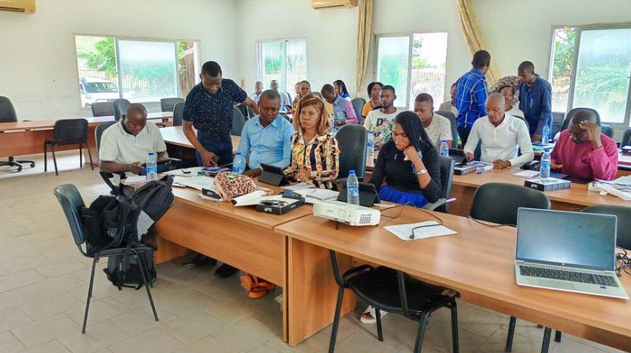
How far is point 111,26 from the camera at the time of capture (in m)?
9.63

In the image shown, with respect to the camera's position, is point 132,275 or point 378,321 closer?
point 378,321

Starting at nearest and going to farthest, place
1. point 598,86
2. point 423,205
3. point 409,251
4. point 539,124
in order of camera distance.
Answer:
point 409,251 → point 423,205 → point 539,124 → point 598,86

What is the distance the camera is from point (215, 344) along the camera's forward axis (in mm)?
2623

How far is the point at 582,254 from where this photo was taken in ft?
5.91

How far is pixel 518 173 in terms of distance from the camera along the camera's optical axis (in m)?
3.70

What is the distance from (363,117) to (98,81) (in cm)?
594

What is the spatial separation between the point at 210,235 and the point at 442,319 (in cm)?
162

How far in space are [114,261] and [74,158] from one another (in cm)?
598

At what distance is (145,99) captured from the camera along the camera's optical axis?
1046 centimetres

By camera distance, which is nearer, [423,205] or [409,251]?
[409,251]

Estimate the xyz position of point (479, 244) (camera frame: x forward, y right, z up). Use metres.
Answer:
(2.11, 0.75, -0.31)

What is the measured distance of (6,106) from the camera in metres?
7.35

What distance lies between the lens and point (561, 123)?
21.6ft

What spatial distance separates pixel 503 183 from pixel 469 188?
2.88ft

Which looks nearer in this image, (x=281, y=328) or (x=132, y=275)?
(x=281, y=328)

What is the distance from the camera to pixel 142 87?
10406 millimetres

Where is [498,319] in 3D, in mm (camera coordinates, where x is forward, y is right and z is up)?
(2883, 1149, -896)

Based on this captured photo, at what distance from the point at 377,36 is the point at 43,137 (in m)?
6.31

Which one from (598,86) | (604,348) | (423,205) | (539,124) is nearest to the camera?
(604,348)

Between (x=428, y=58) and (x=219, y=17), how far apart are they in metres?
5.60

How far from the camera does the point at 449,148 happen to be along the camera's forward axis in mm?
4277

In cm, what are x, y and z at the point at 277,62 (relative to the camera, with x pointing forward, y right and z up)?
(1134, -94, 281)
